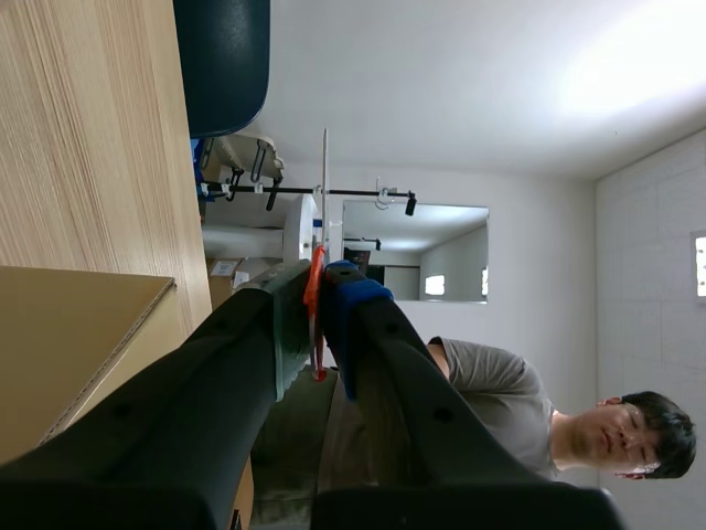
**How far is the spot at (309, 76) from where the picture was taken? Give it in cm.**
The depth is 159.1 cm.

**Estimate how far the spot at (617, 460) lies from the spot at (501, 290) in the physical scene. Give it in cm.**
Roughly 161.7 cm in a straight line.

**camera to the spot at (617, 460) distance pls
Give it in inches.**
That's 34.5 in.

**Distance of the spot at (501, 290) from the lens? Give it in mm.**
Somewhere near 2449 mm.

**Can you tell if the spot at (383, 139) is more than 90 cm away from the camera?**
yes

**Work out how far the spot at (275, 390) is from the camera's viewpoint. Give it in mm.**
Its depth is about 106 mm.

